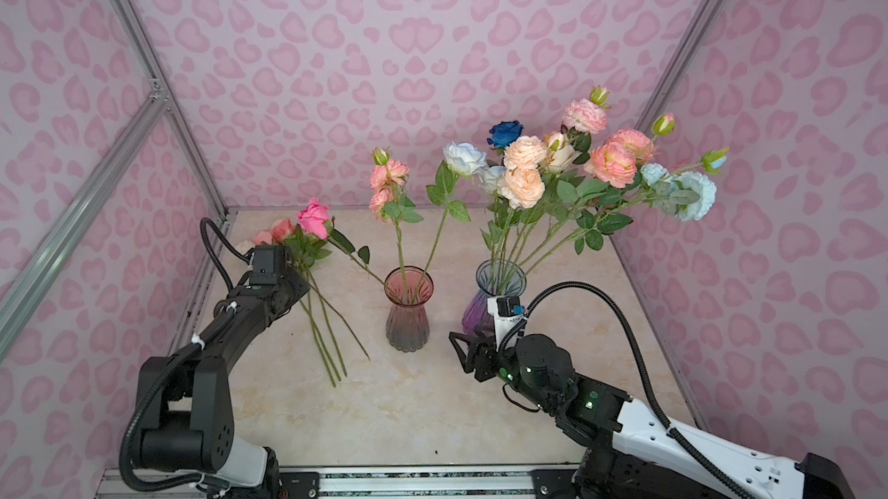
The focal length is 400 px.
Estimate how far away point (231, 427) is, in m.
0.49
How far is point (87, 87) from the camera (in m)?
0.75
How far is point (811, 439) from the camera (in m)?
0.67
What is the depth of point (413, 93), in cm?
99.2
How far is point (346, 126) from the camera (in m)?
1.06
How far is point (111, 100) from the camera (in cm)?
80.9
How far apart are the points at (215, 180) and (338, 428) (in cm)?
78.9
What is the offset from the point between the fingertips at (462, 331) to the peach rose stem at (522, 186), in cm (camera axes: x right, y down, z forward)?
8.1, -26.4, -9.9
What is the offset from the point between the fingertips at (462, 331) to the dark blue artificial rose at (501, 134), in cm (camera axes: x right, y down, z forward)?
7.4, -37.6, -0.4
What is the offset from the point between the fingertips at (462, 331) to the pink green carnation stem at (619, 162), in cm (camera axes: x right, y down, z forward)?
20.9, -29.2, -16.0
